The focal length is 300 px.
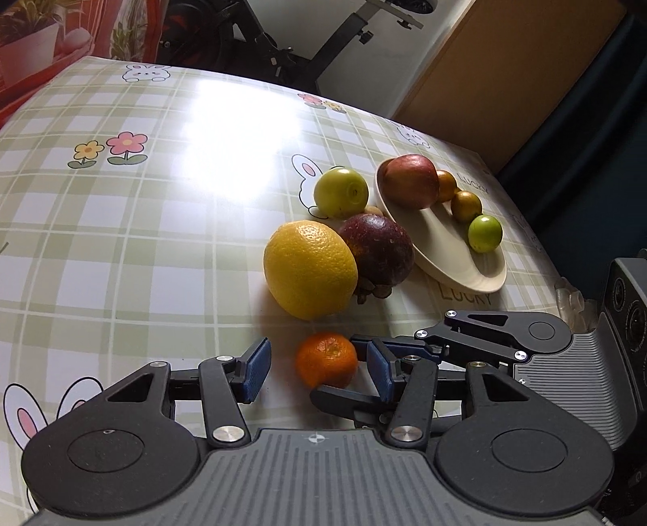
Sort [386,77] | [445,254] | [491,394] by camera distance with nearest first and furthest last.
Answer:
[491,394]
[445,254]
[386,77]

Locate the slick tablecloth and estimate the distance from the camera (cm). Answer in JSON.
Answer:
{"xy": [121, 243], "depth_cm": 17.7}

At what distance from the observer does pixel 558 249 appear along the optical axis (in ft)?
1.70

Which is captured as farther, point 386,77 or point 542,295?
point 386,77

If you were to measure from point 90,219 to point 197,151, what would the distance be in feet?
0.40

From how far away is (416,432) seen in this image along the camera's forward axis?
0.06 metres

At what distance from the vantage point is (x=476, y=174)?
54.6 cm

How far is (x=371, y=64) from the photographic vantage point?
3.590 feet

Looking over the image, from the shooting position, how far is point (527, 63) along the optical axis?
44.7 cm

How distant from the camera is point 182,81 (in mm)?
323

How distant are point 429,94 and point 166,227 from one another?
681 mm

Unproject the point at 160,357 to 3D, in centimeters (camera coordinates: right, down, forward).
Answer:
(-9.0, 4.8, 15.2)

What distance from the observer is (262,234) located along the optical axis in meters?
0.23

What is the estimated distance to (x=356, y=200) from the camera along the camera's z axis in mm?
249

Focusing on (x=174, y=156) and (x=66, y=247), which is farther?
(x=174, y=156)

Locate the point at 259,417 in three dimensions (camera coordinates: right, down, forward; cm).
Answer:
(-3.3, 8.2, 15.7)

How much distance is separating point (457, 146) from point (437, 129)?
75 mm
